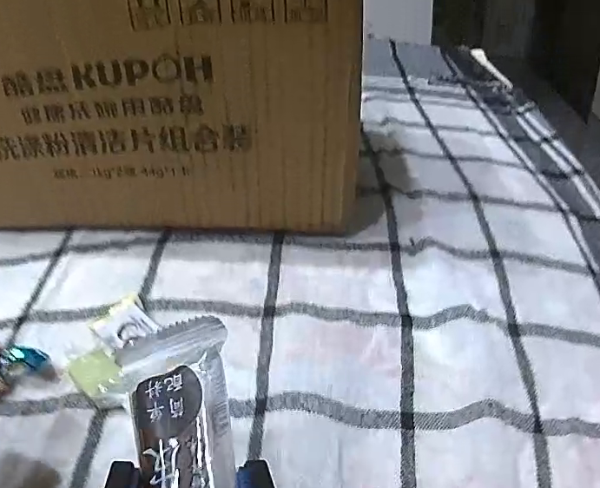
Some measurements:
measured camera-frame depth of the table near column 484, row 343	221 mm
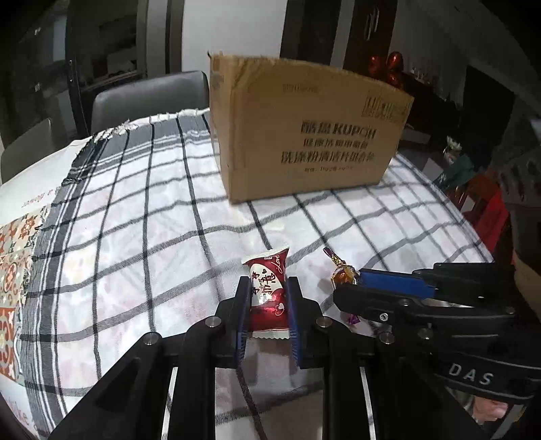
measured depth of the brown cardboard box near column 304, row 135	186 mm
